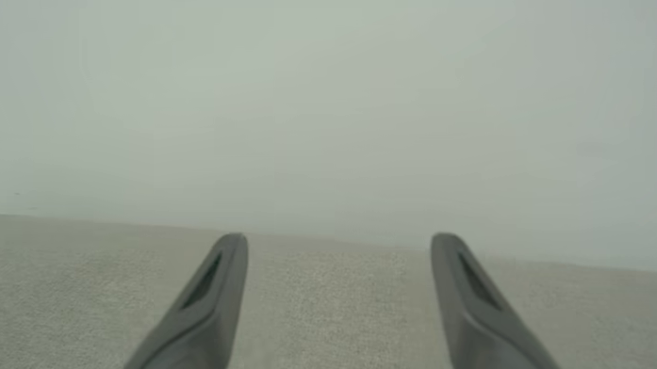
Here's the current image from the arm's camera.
### is the camera less than 90 cm away from pixel [459, 126]
Yes or no?
yes

### pixel [147, 270] vs pixel [165, 41], which is further away
pixel [165, 41]

### how far away is pixel [367, 177] from pixel [200, 358]
(Unit: centimetres) A rough figure will do.
57 cm

### Could you tell me how far apart pixel [221, 346] and pixel [165, 41] really are? (Unit: centimetres) A rough figure will do.
64 cm

### Kindly provide the distance between pixel [147, 270] and pixel [553, 119]. (Unit: centimetres) A rough figure will do.
49 cm

